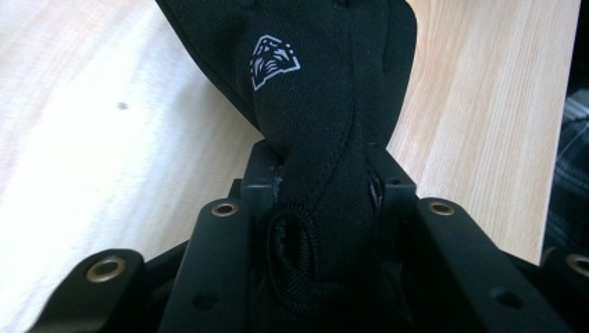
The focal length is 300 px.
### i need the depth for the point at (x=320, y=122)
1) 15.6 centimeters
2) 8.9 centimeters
2

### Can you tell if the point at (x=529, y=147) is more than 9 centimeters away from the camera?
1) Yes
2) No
1

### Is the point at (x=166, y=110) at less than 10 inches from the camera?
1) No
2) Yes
2

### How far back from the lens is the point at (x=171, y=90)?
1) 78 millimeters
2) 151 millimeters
2

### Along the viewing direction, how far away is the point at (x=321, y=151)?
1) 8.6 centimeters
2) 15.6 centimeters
1

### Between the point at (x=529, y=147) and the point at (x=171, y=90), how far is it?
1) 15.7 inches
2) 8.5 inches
2

